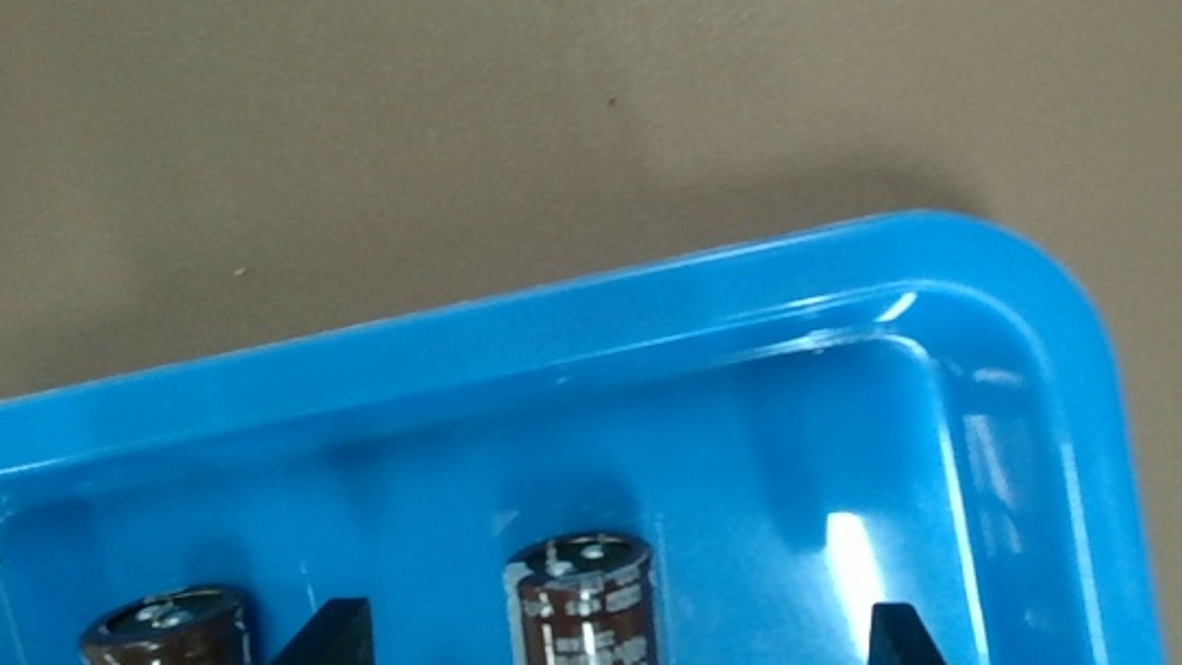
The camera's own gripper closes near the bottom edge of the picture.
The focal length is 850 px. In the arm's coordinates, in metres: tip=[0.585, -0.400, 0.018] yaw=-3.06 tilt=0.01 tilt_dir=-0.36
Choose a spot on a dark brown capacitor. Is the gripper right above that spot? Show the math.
Dark brown capacitor: pixel (576, 590)
Spot straight below the gripper: (621, 647)
Gap right in the picture ≈ -0.008 m
Gap up in the picture ≈ 0.014 m
Picture right, in the arm's axes = (cos(yaw), sin(yaw)) = (cos(-3.06), sin(-3.06)) = (-0.997, -0.082)
Picture up, in the arm's axes = (-sin(yaw), cos(yaw)) = (0.082, -0.997)
Move = gap right × picture right + gap up × picture up = -0.008 × (-0.997, -0.082) + 0.014 × (0.082, -0.997) = (0.009, -0.013) m
Target = tip + move = (0.585, -0.400) + (0.009, -0.013) = (0.594, -0.413) m
Length of the move = √(0.009² + (-0.013)²) = 0.016 m
Lined up (within 0.02 m)? 0.016 < 0.02, so yes
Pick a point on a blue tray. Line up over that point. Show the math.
Blue tray: pixel (837, 418)
Spot straight below the gripper: (621, 647)
Gap right in the picture ≈ 0.045 m
Gap up in the picture ≈ 0.040 m
Picture right, in the arm's axes = (cos(yaw), sin(yaw)) = (cos(-3.06), sin(-3.06)) = (-0.997, -0.082)
Picture up, in the arm's axes = (-sin(yaw), cos(yaw)) = (0.082, -0.997)
Move = gap right × picture right + gap up × picture up = 0.045 × (-0.997, -0.082) + 0.040 × (0.082, -0.997) = (-0.042, -0.044) m
Target = tip + move = (0.585, -0.400) + (-0.042, -0.044) = (0.543, -0.444) m
Length of the move = √((-0.042)² + (-0.044)²) = 0.061 m
Already lined up (within 0.02 m)? 0.061 ≥ 0.02, so no
